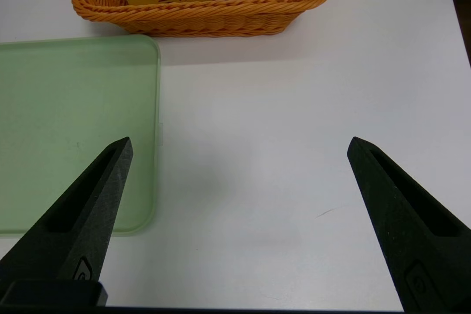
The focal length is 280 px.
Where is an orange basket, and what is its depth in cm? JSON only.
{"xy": [217, 18], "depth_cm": 33.7}
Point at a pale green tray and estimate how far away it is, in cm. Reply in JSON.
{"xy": [39, 100], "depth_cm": 38.7}
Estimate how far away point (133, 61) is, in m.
0.395
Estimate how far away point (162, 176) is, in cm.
35.1
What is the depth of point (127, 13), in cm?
31.6
